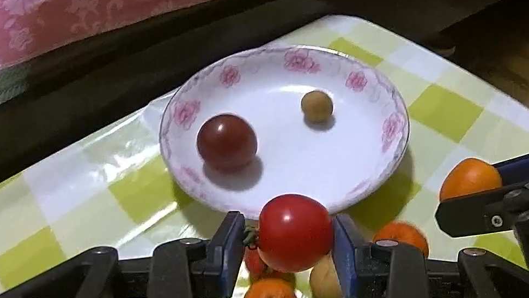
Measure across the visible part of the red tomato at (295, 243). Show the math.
Real size: about 2.9 cm
Edges: (294, 272), (297, 195)
Apparent size = sqrt((297 - 294)^2 + (272 - 195)^2) = 77 px
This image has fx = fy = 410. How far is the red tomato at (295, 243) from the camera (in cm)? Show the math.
Distance = focal length * real size / apparent size = 410 * 2.9 / 77 = 15.4 cm
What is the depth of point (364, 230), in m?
0.258
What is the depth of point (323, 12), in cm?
44.6
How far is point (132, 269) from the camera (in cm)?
9.4
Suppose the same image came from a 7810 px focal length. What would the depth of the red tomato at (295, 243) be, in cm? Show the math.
Distance = focal length * real size / apparent size = 7810 * 2.9 / 77 = 294.1 cm
